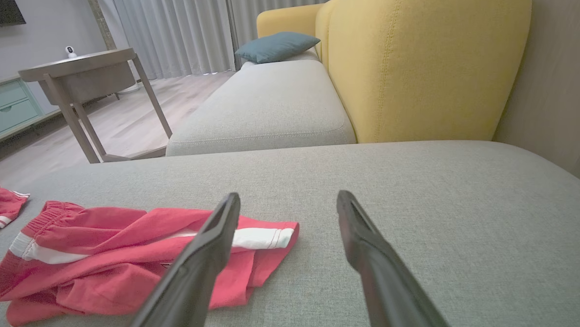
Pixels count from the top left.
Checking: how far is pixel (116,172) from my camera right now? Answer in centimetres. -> 48.4 centimetres
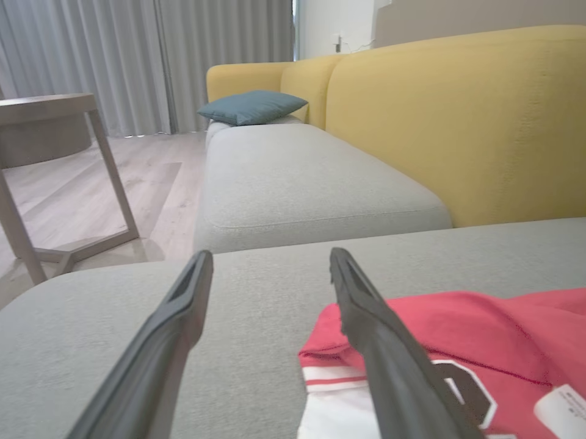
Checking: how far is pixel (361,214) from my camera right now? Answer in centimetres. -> 62.6 centimetres
